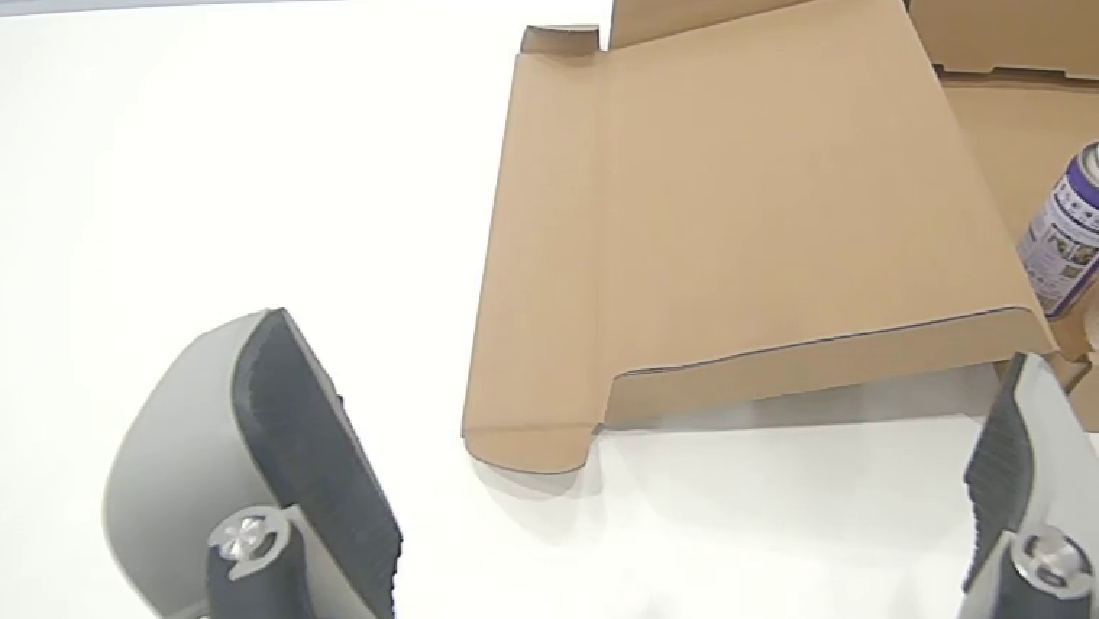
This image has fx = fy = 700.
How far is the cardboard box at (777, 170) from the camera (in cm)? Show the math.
Actual span: about 26.7 cm
Edges: (489, 243), (955, 126)
Span in the image = sqrt((955 - 489)^2 + (243 - 126)^2) = 480 px
Distance from the camera = focal length * actual span / span in the image = 700 * 26.7 / 480 = 38.9 cm
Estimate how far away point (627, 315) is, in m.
0.36
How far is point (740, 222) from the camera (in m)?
0.37
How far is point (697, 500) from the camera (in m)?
0.32
